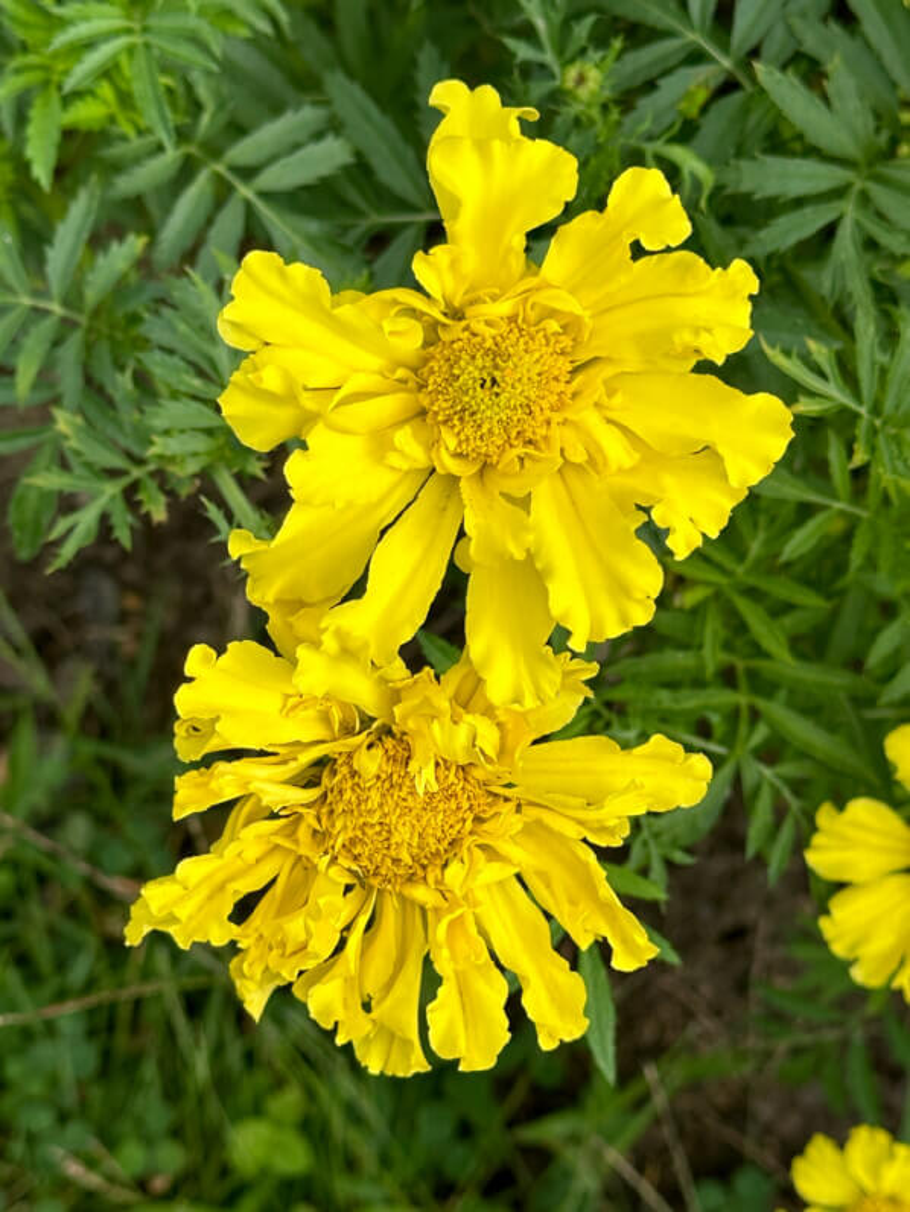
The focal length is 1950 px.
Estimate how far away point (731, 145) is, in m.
0.24
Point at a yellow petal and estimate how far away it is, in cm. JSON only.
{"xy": [492, 183], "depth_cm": 19.5}
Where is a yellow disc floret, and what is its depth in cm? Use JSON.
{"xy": [397, 814], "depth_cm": 21.0}
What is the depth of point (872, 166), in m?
0.23
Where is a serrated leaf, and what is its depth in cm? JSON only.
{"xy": [378, 140], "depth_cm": 25.3}
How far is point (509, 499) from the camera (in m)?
0.21
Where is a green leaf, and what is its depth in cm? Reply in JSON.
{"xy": [600, 1012], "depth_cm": 22.7}
